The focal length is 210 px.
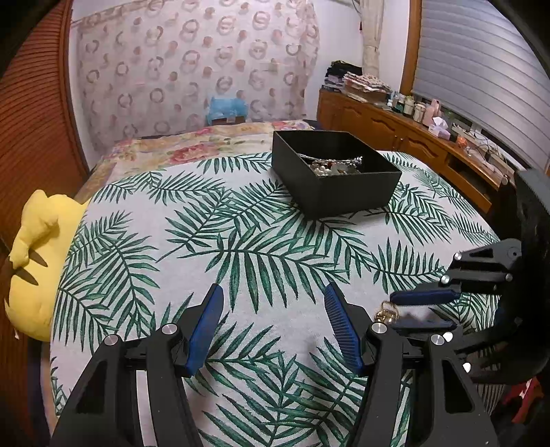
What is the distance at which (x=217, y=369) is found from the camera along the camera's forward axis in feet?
0.393

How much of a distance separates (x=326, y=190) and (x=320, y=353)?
147mm

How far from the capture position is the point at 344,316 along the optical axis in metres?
0.088

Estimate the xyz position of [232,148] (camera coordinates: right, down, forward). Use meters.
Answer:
(-0.220, -0.446, 1.028)

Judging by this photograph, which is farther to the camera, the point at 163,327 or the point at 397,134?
the point at 397,134

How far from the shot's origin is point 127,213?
0.218m

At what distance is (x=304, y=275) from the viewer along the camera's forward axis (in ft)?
0.590

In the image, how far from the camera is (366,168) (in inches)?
11.07

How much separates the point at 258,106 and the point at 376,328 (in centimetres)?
216.5

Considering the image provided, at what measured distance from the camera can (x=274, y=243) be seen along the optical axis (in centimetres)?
20.3

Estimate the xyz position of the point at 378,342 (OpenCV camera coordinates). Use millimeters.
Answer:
(40, 42, 67)

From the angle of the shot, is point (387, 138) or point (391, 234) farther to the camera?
point (387, 138)

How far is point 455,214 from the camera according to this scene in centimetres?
27.5

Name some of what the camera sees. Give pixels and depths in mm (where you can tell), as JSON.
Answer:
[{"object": "black open box", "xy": [334, 172]}, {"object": "yellow plush", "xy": [34, 261]}, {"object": "palm-leaf print cloth", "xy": [261, 240], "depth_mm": 204}]

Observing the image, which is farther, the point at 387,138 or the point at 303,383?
the point at 387,138

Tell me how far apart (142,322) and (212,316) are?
8.6 centimetres

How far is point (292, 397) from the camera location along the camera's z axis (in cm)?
11.0

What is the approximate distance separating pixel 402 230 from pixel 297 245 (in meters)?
0.143
